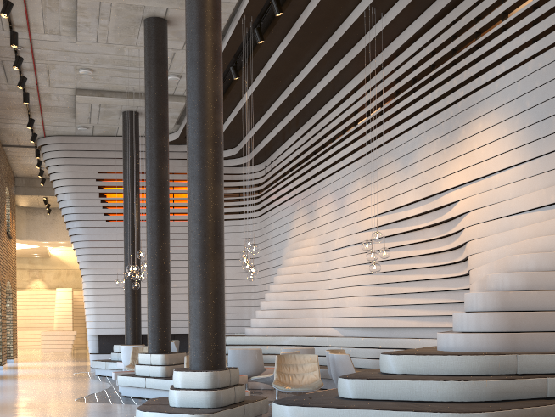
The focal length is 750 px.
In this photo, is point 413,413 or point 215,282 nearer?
point 413,413

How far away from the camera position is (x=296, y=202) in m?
16.5

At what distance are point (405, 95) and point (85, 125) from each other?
1019 cm

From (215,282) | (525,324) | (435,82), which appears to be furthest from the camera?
(435,82)

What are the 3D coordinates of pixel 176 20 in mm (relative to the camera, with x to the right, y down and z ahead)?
(-1607, -2946, 12527)

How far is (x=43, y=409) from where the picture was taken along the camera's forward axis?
33.1ft

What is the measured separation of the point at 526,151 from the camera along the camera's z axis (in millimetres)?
8216

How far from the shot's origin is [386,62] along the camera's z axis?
12227 millimetres

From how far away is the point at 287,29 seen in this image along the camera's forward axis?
12.8 m

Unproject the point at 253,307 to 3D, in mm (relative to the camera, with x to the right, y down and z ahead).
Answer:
(-638, 2613, 19645)

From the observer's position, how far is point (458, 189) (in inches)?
380

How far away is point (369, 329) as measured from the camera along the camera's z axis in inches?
503

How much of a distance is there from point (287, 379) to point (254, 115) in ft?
28.5

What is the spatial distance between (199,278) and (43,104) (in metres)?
11.2

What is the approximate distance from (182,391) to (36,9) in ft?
25.2

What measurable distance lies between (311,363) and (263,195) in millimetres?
9956

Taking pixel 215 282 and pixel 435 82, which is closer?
pixel 215 282

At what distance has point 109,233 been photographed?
20.2 m

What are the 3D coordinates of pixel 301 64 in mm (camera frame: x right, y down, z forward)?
(427, -2522, 13875)

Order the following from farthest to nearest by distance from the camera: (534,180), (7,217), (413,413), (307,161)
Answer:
(7,217) > (307,161) > (534,180) > (413,413)

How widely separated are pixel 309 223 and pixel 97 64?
514 cm

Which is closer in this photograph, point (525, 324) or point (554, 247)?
point (525, 324)

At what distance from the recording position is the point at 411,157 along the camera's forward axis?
11.0 metres
